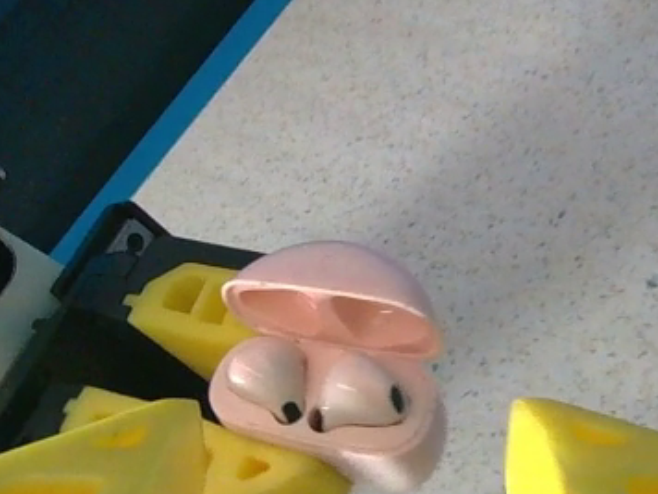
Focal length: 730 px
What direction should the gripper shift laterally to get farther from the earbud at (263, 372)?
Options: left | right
right
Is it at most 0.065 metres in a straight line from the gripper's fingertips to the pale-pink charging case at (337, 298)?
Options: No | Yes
Yes
